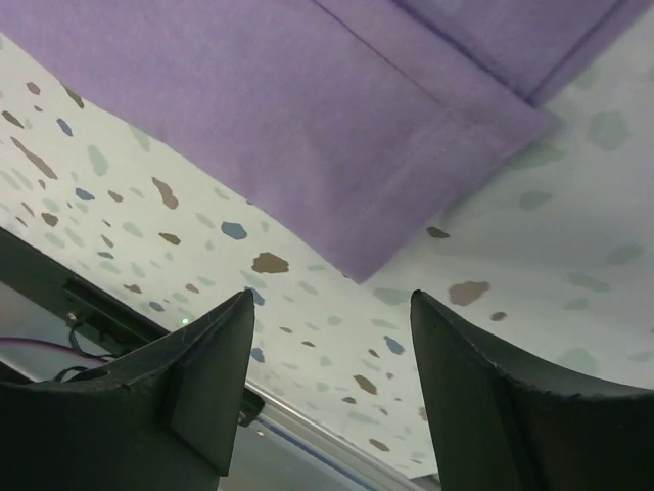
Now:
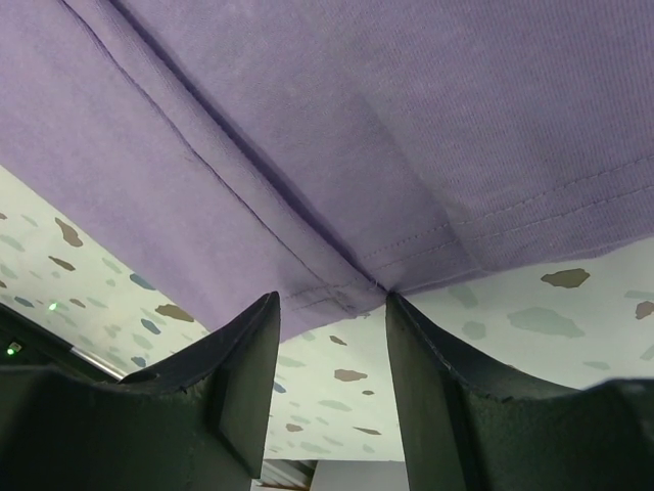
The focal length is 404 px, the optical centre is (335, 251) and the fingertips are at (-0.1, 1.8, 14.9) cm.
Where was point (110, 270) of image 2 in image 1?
[205, 227]
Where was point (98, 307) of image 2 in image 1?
[208, 286]
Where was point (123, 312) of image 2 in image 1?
[227, 284]
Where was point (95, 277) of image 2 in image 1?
[197, 244]
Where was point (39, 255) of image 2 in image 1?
[152, 236]
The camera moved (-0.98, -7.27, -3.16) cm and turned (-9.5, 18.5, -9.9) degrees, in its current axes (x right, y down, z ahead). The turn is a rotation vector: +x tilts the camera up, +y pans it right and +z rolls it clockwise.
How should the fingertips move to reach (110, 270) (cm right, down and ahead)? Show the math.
Same point in image 1: (205, 227)
Lens distortion: small
Corrected for the turn = (205, 227) rotated by (9.5, -18.5, 9.9) degrees = (45, 107)
Disparity in y = 107 − 270 = -163 px
Pixels from centre = 107 − 251 = -144 px
Depth = (focal length × move down − pixels from centre × move ahead) / disparity = (404 × (-7.27) − (-144) × (-3.16)) / (-163) = (-2937.08 − 455.04) / (-163) = -3392.12 / (-163) = 20.8 cm
Right of the camera ≈ -11.7 cm
Down from the camera ≈ 1.0 cm
From the fingertips = (right, down, depth) − fingertips = (-11.7, 1.0, 20.8) − (-0.1, 1.8, 14.9) = (-11.6, -0.8, 5.9) cm
Between the fingers? no
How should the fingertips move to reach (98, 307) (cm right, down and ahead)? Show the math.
Same point in image 1: (208, 286)
Lens distortion: small
Corrected for the turn = (208, 286) rotated by (9.5, -18.5, 9.9) degrees = (43, 179)
Disparity in y = 179 − 307 = -128 px
Pixels from centre = 179 − 251 = -72 px
Depth = (focal length × move down − pixels from centre × move ahead) / disparity = (404 × (-7.27) − (-72) × (-3.16)) / (-128) = (-2937.08 − 227.52) / (-128) = -3164.6 / (-128) = 24.7 cm
Right of the camera ≈ -14.6 cm
Down from the camera ≈ 3.4 cm
From the fingertips = (right, down, depth) − fingertips = (-14.6, 3.4, 24.7) − (-0.1, 1.8, 14.9) = (-14.5, 1.6, 9.8) cm
Between the fingers? no
